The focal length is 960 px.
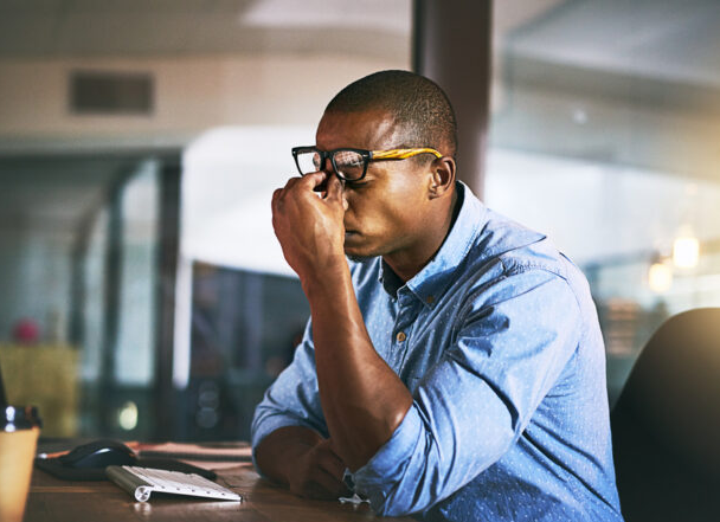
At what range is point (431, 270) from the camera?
152 centimetres

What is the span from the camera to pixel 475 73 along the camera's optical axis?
3446 millimetres

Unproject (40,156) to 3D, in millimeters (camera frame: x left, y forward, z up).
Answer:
(1770, 5221, 578)

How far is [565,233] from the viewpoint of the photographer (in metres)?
4.44

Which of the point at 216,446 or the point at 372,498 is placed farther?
the point at 216,446

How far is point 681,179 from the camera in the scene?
4099mm

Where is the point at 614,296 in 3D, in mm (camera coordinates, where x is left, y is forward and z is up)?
(-1124, 4292, -156)

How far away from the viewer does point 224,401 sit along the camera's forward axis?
17.0 ft

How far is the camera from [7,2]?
4742 millimetres

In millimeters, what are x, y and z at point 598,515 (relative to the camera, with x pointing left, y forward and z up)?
(-334, 1364, -357)

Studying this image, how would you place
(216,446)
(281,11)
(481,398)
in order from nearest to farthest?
(481,398)
(216,446)
(281,11)

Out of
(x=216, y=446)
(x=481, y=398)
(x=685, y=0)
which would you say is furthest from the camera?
(x=685, y=0)

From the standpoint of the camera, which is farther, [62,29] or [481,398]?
[62,29]

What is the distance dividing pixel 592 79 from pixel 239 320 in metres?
2.20

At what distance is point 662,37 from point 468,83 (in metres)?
1.22

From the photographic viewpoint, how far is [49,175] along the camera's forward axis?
528cm

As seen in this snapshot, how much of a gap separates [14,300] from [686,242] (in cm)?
347

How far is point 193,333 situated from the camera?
5249mm

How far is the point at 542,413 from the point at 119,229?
168 inches

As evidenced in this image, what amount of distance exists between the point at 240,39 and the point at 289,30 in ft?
0.87

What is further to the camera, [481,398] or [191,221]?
[191,221]

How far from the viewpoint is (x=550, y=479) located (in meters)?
1.35

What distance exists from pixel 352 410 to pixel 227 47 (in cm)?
419
